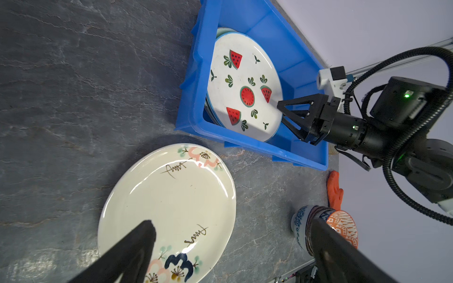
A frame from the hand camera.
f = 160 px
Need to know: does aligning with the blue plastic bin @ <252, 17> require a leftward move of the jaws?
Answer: No.
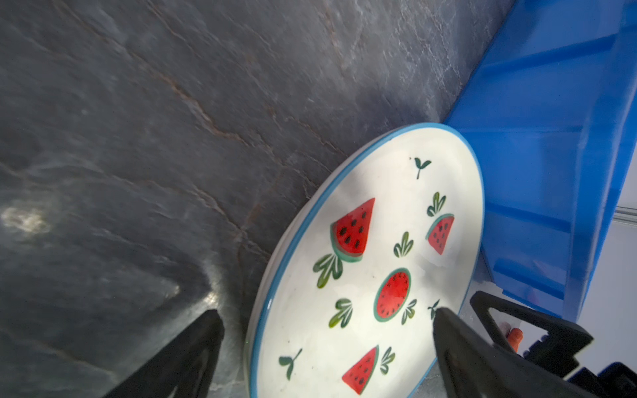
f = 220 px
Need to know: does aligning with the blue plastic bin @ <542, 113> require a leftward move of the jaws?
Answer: No.
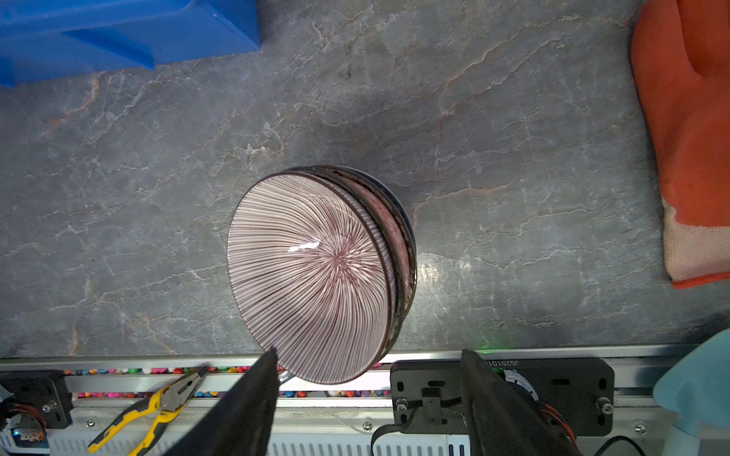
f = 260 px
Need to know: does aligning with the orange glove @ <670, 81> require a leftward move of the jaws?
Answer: No.
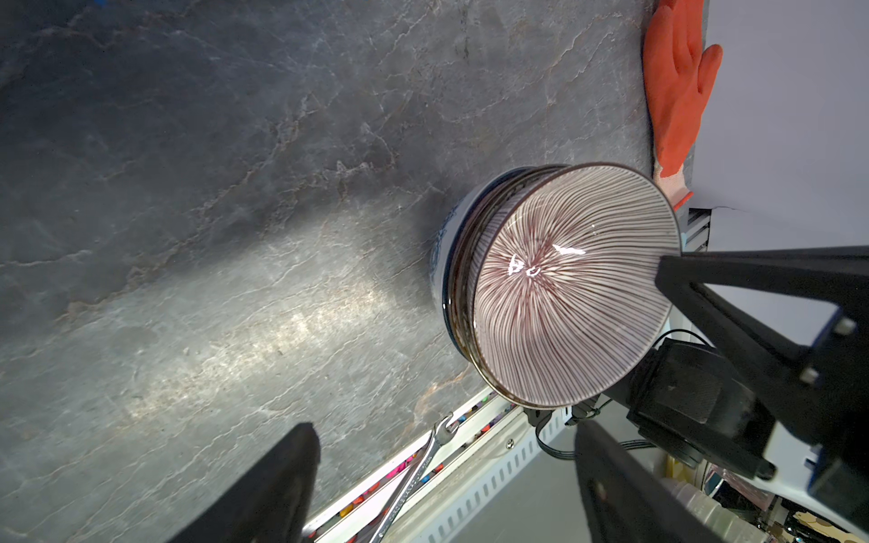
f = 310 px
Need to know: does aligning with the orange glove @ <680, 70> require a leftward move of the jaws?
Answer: No.
